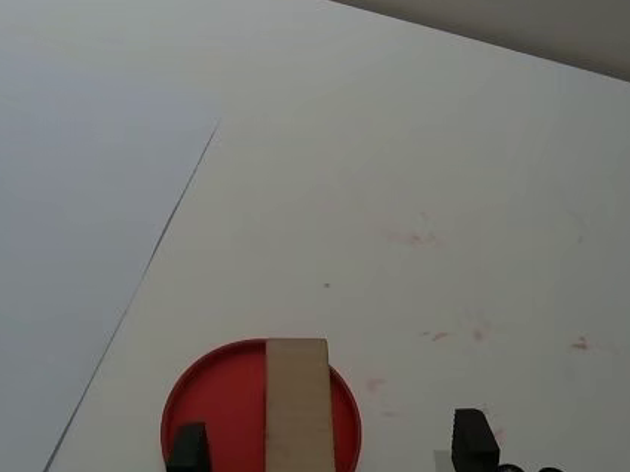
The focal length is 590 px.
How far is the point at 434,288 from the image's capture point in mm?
243

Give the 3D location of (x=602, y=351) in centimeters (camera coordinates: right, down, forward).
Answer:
(11.7, 4.7, 23.3)

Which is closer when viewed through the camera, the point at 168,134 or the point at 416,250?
the point at 416,250

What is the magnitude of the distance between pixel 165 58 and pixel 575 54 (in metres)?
0.252

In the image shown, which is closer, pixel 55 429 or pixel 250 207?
pixel 55 429

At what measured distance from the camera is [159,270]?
22.8 centimetres

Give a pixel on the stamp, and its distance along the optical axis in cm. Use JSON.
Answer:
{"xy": [297, 431], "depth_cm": 16.3}

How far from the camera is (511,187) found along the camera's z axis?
0.972 feet

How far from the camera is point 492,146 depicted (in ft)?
1.044

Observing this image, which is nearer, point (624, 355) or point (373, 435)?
point (373, 435)

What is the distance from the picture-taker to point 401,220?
26.8 centimetres

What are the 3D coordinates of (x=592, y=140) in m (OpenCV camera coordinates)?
(0.156, -0.054, 0.333)

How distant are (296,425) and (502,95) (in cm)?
25.4

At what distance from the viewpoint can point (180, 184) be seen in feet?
0.861

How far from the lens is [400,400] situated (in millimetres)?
205

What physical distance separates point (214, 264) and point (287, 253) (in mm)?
31

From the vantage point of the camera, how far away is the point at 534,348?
0.753 feet

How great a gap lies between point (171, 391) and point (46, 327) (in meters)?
0.053
